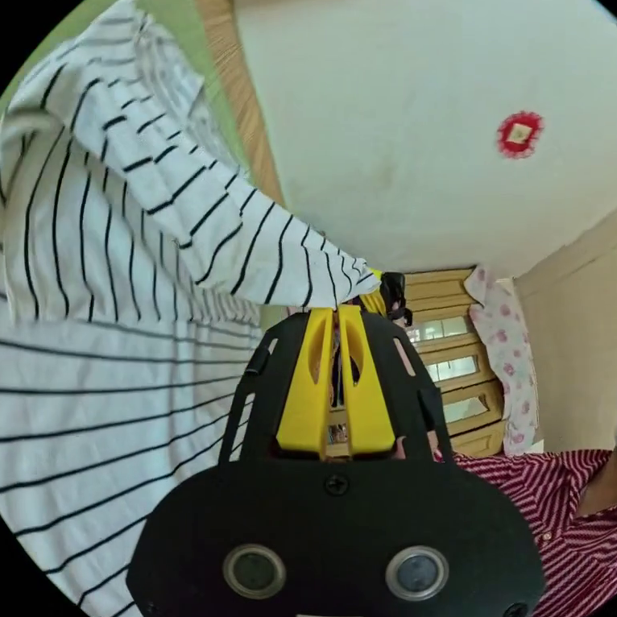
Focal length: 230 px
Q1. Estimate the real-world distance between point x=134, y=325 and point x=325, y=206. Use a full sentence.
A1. The direct distance between point x=134, y=325 and point x=325, y=206 works out to 3.3 ft.

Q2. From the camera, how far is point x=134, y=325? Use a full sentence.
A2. Point x=134, y=325 sits 0.5 ft from the camera.

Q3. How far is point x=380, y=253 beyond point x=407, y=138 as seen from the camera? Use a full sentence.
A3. How much farther point x=380, y=253 is than point x=407, y=138 from the camera: 2.8 ft.

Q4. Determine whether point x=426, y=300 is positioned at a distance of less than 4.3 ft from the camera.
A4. No

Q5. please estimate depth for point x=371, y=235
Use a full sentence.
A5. Point x=371, y=235 lies at roughly 4.1 ft from the camera.

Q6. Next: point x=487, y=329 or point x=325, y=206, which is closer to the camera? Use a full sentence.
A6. Of point x=487, y=329 and point x=325, y=206, the lower depth value goes to point x=325, y=206.

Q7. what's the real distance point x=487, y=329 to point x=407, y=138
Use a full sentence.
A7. The distance separating point x=487, y=329 and point x=407, y=138 is roughly 5.3 ft.

